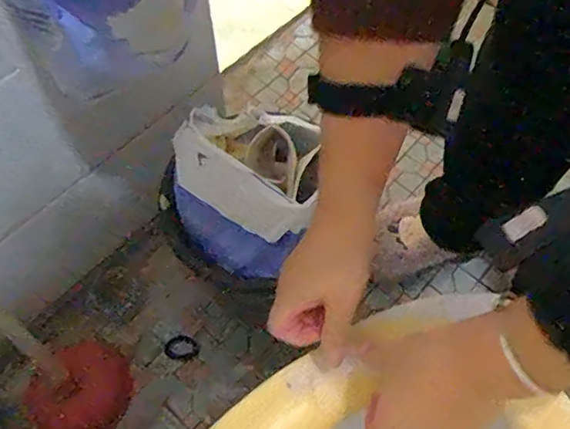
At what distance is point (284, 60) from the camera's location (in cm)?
114.3

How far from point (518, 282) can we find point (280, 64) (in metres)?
0.918

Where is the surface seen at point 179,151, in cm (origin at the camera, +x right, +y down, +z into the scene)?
(-12.1, -7.2, 61.9)

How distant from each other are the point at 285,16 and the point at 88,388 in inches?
48.46

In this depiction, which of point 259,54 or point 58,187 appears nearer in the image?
point 58,187

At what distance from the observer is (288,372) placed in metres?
0.455

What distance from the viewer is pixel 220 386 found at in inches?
32.83

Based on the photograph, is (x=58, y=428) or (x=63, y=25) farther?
(x=58, y=428)

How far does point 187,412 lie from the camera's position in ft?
2.679

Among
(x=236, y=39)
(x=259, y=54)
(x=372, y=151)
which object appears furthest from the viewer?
(x=236, y=39)

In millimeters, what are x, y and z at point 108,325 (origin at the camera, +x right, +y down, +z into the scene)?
(-270, 171, 832)

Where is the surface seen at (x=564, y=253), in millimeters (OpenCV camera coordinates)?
(151, 21, 293)

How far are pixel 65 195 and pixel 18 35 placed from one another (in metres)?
0.240

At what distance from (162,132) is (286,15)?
3.317 ft

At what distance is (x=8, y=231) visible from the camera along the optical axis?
67.2 cm

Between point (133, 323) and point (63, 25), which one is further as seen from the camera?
point (133, 323)

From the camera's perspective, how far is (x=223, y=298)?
0.874 meters

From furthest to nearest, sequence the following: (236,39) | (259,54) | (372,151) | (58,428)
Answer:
(236,39) → (259,54) → (58,428) → (372,151)

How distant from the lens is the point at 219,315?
86.8 cm

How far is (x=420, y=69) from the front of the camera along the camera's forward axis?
0.353m

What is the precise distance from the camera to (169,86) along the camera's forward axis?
0.738 m

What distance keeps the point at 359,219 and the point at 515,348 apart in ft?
0.476

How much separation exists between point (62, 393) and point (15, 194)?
0.321m
